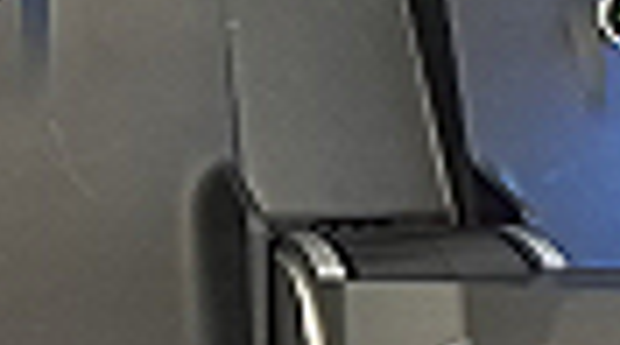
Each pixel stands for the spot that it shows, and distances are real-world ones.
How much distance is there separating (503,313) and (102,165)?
0.26 m

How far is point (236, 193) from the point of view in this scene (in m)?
0.41

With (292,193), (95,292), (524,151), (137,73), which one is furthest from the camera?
(524,151)

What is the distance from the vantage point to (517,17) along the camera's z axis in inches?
22.59

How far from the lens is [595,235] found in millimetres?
559

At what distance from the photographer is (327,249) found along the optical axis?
1.205 ft

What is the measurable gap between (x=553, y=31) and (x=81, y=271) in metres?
0.44

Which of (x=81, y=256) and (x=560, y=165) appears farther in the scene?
(x=560, y=165)

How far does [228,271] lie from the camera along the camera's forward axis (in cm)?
40.7

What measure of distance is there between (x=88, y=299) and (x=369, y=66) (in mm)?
299

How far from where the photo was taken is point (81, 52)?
0.41 metres

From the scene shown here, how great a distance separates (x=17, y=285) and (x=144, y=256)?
0.08 meters

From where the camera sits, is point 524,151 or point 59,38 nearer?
point 59,38

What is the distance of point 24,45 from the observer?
39.8 centimetres

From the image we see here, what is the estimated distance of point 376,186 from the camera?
1.678 feet

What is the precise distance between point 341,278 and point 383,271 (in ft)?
0.09

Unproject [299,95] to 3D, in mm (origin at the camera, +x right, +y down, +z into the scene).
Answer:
(-10, -61, 509)

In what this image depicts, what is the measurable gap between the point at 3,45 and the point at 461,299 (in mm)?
314

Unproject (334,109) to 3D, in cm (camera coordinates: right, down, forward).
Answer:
(1.8, -5.0, 51.8)

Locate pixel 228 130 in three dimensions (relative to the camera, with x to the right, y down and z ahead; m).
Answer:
(-0.056, -0.029, 0.437)

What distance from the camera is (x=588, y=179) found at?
56.8cm

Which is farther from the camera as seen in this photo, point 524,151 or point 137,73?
point 524,151

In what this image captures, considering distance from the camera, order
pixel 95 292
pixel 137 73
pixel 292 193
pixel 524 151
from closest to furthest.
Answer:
pixel 95 292
pixel 137 73
pixel 292 193
pixel 524 151
